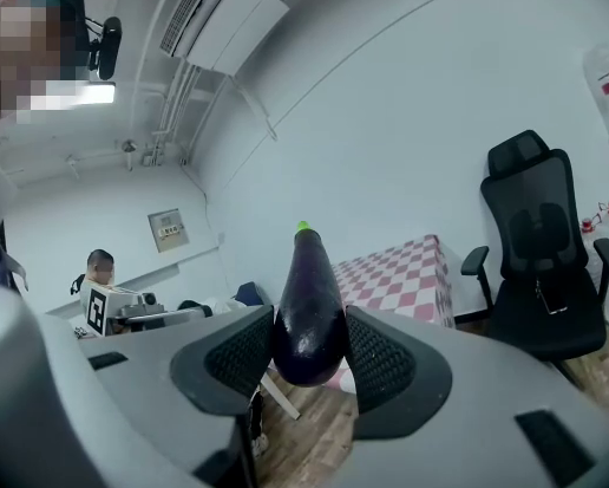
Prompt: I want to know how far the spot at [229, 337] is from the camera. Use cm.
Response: 7.2 centimeters

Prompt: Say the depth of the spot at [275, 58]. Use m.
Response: 1.055 meters

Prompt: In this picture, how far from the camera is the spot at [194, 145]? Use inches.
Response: 84.6 inches

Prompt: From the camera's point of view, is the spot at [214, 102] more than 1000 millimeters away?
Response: yes

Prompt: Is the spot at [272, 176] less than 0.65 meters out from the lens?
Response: no

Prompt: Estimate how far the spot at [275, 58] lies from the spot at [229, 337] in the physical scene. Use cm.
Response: 192.7 centimeters

